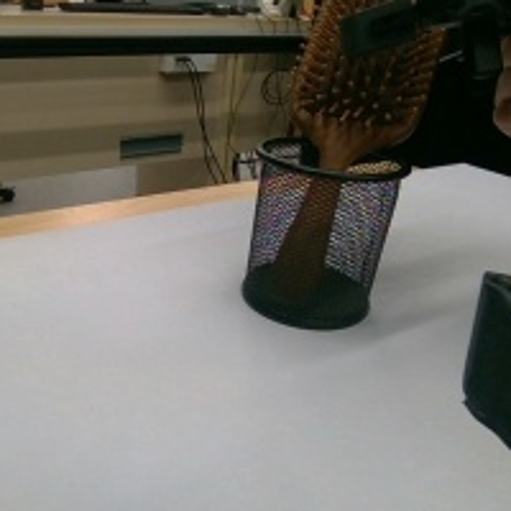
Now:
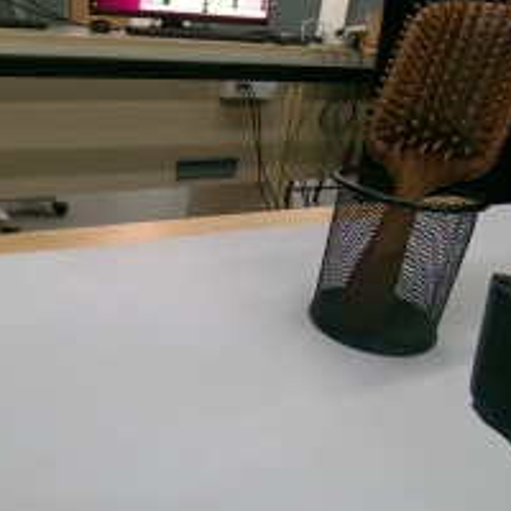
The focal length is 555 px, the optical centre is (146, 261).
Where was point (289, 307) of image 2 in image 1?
[223, 286]
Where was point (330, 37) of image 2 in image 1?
[268, 6]
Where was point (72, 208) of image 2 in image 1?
[19, 193]
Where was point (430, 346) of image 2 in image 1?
[362, 317]
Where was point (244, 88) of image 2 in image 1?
[183, 62]
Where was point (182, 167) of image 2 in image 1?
[127, 145]
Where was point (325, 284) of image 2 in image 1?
[256, 261]
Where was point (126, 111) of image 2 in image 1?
[65, 90]
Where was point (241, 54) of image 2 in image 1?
[179, 27]
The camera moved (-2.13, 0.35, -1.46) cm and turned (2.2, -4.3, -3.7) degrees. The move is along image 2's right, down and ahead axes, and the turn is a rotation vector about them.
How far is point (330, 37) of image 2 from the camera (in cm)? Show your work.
Match in image 1: (268, 6)
Lens distortion: small
With the camera's turn undone = (268, 6) rotated by (-2.2, 4.3, 3.7) degrees = (326, 36)
Parallax in x = 326 - 330 = -4 px, too small to triangulate
Depth by eye ≈ 178.9 cm
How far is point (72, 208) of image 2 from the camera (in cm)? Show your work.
Match in image 1: (19, 193)
Lens distortion: small
With the camera's turn undone = (19, 193) rotated by (-2.2, 4.3, 3.7) degrees = (66, 209)
Parallax in x = 66 - 72 = -6 px, too small to triangulate
Depth by eye ≈ 228.9 cm
